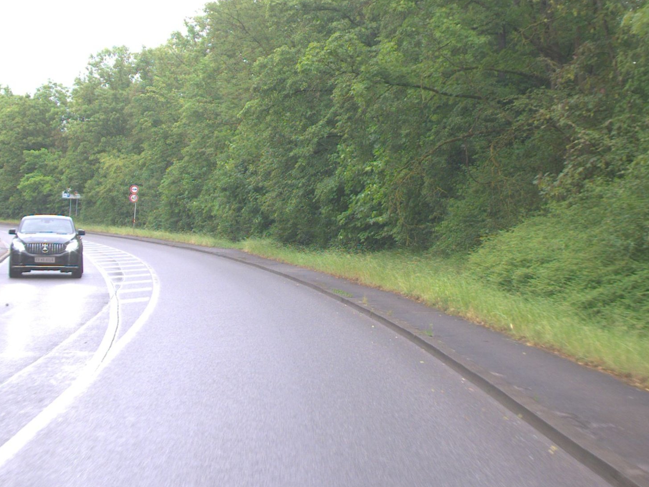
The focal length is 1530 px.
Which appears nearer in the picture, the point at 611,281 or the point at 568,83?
the point at 611,281

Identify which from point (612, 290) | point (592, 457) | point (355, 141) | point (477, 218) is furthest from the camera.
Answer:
point (355, 141)

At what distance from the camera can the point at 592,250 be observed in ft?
85.6

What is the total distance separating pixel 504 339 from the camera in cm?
1934

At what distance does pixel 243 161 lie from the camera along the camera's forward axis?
252 ft

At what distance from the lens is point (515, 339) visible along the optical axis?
19.4 m

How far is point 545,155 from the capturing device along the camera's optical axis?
4365 centimetres

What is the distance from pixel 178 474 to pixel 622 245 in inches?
636

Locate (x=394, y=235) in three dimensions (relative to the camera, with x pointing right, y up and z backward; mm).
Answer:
(2566, 290, -56215)

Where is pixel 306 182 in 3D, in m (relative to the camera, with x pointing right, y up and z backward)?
(-0.73, 2.43, -61.14)

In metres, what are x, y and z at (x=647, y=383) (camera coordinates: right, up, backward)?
(2.96, -1.28, -14.12)

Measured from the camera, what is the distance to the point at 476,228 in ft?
139

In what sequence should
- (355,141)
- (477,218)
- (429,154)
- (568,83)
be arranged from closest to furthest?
(568,83)
(477,218)
(429,154)
(355,141)

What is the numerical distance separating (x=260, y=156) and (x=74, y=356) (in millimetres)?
51227

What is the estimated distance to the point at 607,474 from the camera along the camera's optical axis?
938 cm

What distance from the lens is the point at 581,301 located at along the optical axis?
77.6 ft

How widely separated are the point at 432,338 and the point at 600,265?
17.8 ft

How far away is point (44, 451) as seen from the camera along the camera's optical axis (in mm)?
10299

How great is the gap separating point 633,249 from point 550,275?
2.36 m

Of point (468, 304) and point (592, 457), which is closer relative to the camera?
point (592, 457)

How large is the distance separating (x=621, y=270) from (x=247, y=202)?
52.9 metres

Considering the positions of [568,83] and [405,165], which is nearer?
[568,83]

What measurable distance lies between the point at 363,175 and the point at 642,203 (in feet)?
105
